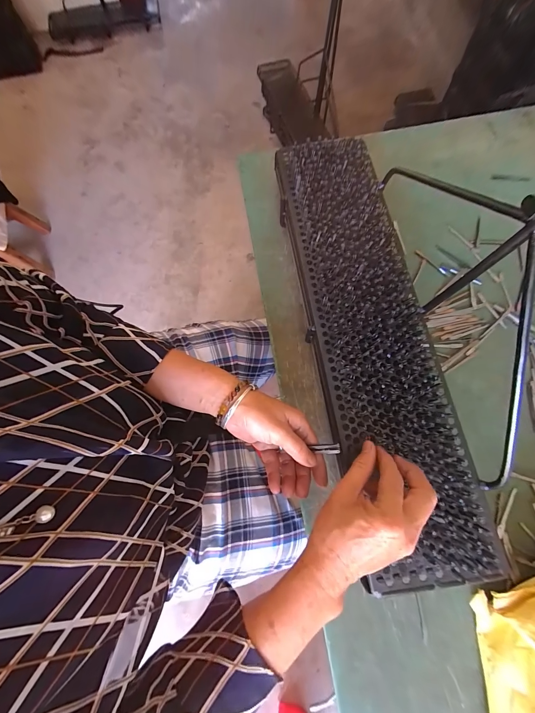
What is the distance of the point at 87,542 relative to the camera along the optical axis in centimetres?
19.1

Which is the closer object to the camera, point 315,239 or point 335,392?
point 335,392

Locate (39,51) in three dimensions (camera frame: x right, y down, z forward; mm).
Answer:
(-1413, -1887, 1679)

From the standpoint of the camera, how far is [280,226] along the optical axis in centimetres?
46.7

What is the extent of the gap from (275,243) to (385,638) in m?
0.561

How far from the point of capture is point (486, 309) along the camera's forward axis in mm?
423

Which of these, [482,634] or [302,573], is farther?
[482,634]

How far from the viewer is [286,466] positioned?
31.6cm

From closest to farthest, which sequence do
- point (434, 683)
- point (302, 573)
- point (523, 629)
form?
point (302, 573) → point (523, 629) → point (434, 683)

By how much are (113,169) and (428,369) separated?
1743 mm

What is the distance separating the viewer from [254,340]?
518 mm

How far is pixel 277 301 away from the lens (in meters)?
0.435

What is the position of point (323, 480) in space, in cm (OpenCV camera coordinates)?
(6.3, 13.9, 30.4)

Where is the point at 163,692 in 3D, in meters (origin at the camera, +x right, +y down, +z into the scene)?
(-0.080, 0.259, 0.209)

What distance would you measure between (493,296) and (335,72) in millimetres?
1449

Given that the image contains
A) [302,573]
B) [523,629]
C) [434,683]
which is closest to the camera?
[302,573]

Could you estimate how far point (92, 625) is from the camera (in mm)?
187

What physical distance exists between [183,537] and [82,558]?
6.21 inches

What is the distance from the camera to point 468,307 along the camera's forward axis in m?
0.427

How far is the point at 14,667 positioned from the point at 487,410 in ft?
1.748

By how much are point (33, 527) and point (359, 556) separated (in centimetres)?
23.4

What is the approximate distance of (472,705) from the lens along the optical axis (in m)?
0.307

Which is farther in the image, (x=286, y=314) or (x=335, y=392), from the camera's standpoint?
(x=286, y=314)
